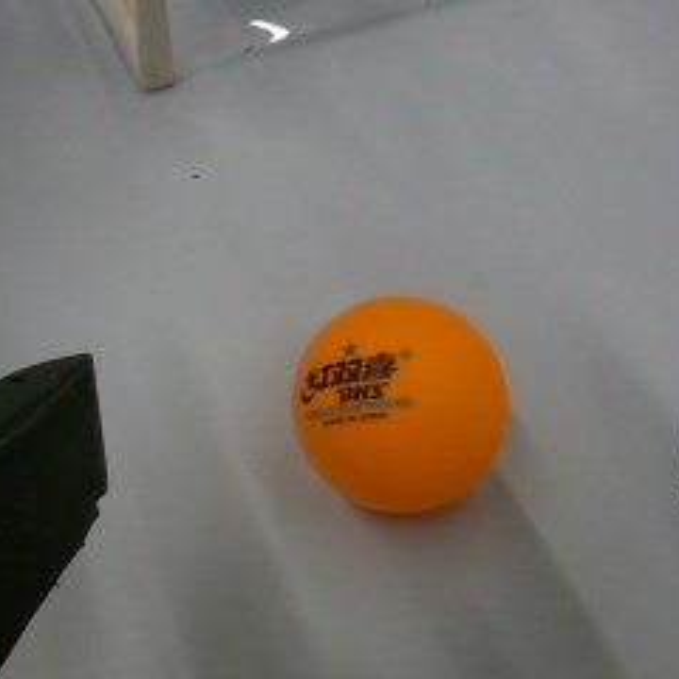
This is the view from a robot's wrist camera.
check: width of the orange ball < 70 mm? yes
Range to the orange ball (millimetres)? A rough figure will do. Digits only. 96
